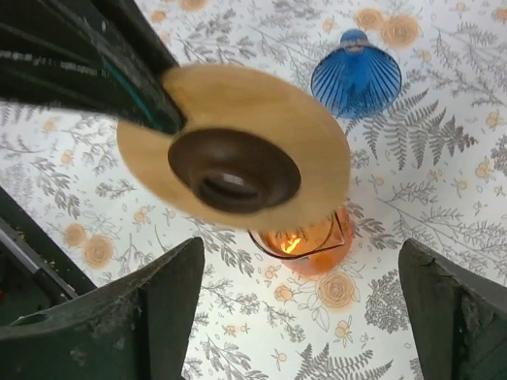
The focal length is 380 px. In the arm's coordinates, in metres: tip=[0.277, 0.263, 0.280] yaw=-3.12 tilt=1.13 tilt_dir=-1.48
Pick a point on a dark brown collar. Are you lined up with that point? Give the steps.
Dark brown collar: pixel (260, 154)
Spot straight below the gripper: (339, 279)
Error right in the image ≈ -0.021 m
Error up in the image ≈ 0.045 m
Image right, in the arm's axes = (cos(yaw), sin(yaw)) = (cos(-3.12), sin(-3.12)) = (-1.000, -0.022)
Image up, in the arm's axes = (-sin(yaw), cos(yaw)) = (0.022, -1.000)
Move = error right × image right + error up × image up = -0.021 × (-1.000, -0.022) + 0.045 × (0.022, -1.000) = (0.022, -0.045) m
Target = tip + move = (0.277, 0.263) + (0.022, -0.045) = (0.299, 0.218) m
Distance to move = √(0.022² + (-0.045)²) = 0.050 m
Lined up (within 0.02 m)? 0.050 ≥ 0.02, so no
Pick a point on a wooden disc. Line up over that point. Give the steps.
Wooden disc: pixel (278, 123)
Spot straight below the gripper: (339, 279)
Error right in the image ≈ -0.010 m
Error up in the image ≈ 0.055 m
Image right, in the arm's axes = (cos(yaw), sin(yaw)) = (cos(-3.12), sin(-3.12)) = (-1.000, -0.022)
Image up, in the arm's axes = (-sin(yaw), cos(yaw)) = (0.022, -1.000)
Move = error right × image right + error up × image up = -0.010 × (-1.000, -0.022) + 0.055 × (0.022, -1.000) = (0.011, -0.055) m
Target = tip + move = (0.277, 0.263) + (0.011, -0.055) = (0.288, 0.208) m
Distance to move = √(0.011² + (-0.055)²) = 0.056 m
Lined up before moving (within 0.02 m)? 0.056 ≥ 0.02, so no
